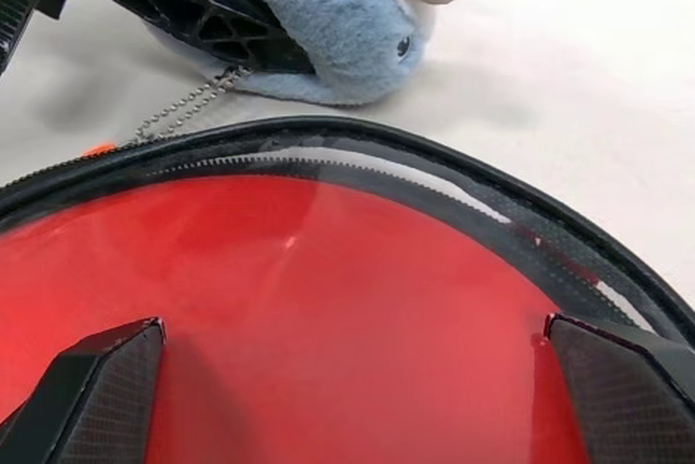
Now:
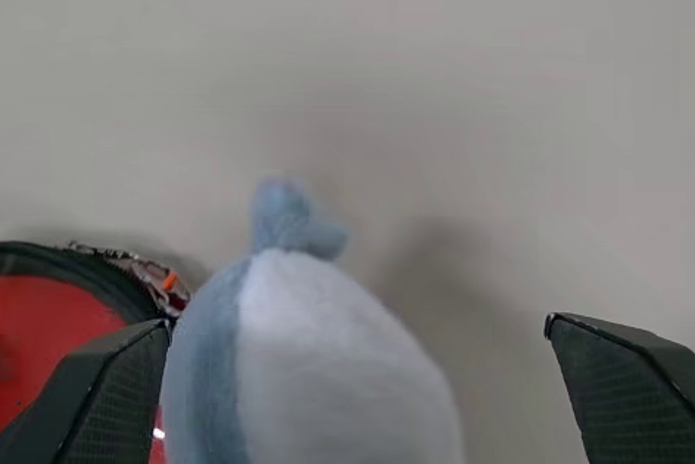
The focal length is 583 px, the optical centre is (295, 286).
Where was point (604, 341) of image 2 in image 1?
on the gripper
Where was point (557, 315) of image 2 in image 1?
on the gripper
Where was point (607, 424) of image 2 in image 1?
on the gripper
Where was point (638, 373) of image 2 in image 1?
on the gripper
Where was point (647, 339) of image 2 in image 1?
on the gripper
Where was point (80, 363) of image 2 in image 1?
on the gripper
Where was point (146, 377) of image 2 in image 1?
on the gripper
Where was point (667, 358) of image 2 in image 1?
on the gripper
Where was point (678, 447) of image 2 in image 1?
on the gripper
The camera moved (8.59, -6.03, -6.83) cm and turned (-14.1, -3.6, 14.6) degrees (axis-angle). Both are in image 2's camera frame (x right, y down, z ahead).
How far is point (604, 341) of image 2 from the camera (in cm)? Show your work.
Same point in image 1: it moves with the camera, so can't triangulate
Estimated depth ≈ 8.7 cm
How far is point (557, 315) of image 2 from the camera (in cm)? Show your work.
Same point in image 1: it moves with the camera, so can't triangulate
Estimated depth ≈ 10.5 cm
